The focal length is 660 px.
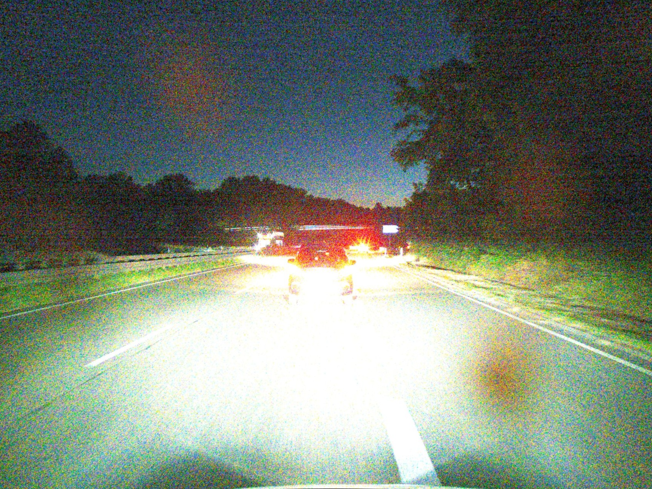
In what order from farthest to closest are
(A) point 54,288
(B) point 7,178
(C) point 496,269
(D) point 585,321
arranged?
(B) point 7,178 > (C) point 496,269 > (A) point 54,288 > (D) point 585,321

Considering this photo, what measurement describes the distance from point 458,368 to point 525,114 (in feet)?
53.3

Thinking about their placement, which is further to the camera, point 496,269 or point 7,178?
point 7,178

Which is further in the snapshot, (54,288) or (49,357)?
(54,288)

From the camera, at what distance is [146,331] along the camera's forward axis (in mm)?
11493

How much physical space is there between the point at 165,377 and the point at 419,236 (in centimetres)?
5551

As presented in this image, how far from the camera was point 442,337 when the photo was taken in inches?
437

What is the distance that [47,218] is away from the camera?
69.3 meters

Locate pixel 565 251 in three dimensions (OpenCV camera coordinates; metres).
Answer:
(8.62, 0.23, 23.60)

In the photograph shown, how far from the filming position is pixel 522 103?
20567mm

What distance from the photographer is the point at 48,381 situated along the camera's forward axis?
7409 mm

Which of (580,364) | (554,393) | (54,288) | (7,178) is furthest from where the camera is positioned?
(7,178)

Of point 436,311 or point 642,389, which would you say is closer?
point 642,389

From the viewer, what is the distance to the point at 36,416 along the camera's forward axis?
585 centimetres

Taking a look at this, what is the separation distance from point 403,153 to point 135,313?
36828mm

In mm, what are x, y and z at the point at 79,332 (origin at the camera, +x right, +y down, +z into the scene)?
(-4186, 1428, 11210)

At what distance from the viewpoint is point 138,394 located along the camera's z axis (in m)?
6.78

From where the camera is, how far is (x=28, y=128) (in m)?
69.3

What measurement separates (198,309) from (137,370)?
745 cm

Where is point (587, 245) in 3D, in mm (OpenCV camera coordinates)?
(8998, 38, 22532)

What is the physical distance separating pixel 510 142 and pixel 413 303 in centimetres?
1139

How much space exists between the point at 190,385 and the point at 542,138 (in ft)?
53.9

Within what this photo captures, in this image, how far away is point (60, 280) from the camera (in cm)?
1770
